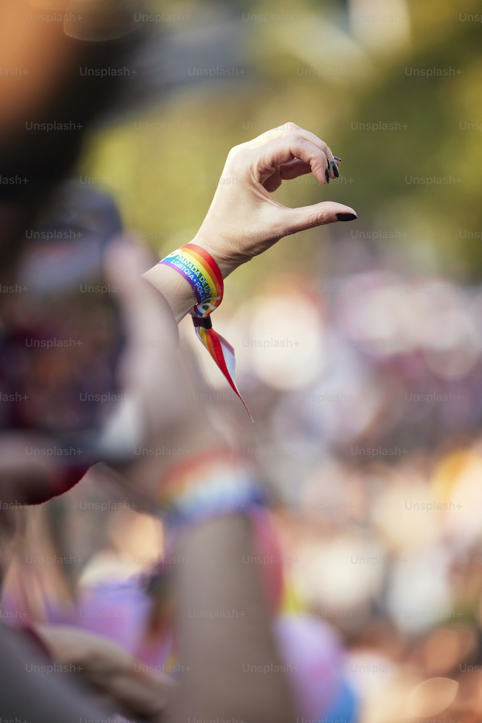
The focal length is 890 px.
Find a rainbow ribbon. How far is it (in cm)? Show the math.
Pixel: (205, 304)
Edge pixels: (186, 244), (251, 420)
Apparent span = sqrt((251 - 186)^2 + (420 - 244)^2) = 188 px
Actual span: about 17.0 cm
Distance = focal length * actual span / apparent span = 890 * 17.0 / 188 = 80.5 cm
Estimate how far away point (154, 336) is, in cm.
72.1
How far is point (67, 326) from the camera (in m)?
0.751
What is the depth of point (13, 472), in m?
0.672
